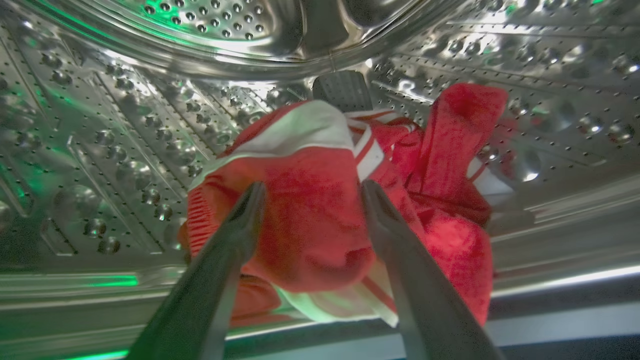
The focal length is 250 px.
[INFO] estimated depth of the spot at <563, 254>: 107 millimetres
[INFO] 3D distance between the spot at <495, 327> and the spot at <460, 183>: 91 millimetres
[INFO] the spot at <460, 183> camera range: 170 millimetres
